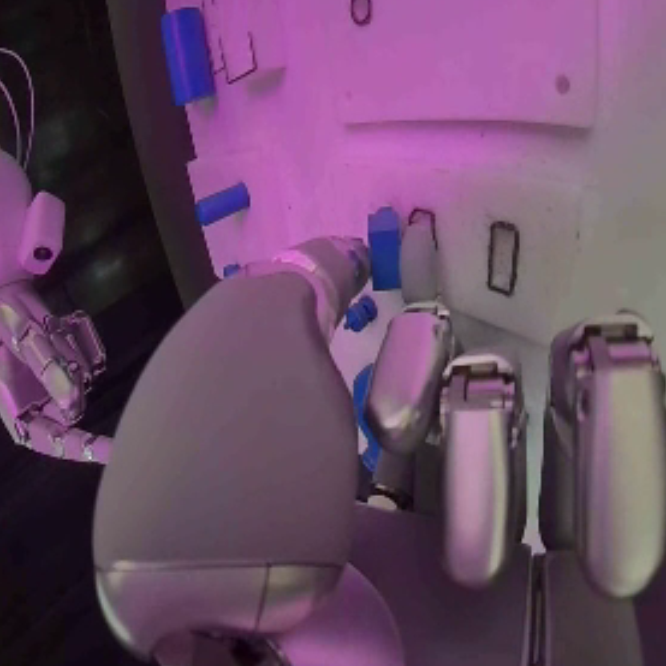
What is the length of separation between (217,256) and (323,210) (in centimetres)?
15.0

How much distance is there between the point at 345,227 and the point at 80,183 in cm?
99.8

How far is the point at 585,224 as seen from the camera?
0.089 metres

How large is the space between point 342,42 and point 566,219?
11.0cm

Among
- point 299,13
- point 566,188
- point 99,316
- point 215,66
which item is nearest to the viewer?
point 566,188

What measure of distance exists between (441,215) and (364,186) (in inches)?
1.63

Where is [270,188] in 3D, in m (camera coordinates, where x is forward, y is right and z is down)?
(0.204, -0.041, -0.074)

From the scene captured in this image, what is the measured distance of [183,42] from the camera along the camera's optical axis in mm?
178

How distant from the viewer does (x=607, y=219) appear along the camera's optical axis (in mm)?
83

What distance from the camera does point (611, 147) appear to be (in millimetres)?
73

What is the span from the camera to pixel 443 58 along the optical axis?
0.097m

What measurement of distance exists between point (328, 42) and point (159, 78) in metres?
0.247

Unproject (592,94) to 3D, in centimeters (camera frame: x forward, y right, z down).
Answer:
(6.9, 7.8, -5.8)

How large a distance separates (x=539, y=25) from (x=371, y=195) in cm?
9.4

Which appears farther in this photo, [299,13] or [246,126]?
[246,126]

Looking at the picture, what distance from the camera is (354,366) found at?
0.732 feet

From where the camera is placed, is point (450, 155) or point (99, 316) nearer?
point (450, 155)

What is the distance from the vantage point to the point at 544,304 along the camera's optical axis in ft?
0.359

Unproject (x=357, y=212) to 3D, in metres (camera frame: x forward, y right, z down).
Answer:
(0.159, 0.012, -0.048)

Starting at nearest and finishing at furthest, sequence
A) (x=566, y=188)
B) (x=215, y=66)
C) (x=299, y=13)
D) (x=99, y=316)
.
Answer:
1. (x=566, y=188)
2. (x=299, y=13)
3. (x=215, y=66)
4. (x=99, y=316)

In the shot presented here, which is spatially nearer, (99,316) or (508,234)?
(508,234)

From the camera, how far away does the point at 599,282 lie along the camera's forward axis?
0.092 meters

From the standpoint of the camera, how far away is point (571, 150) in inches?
3.30
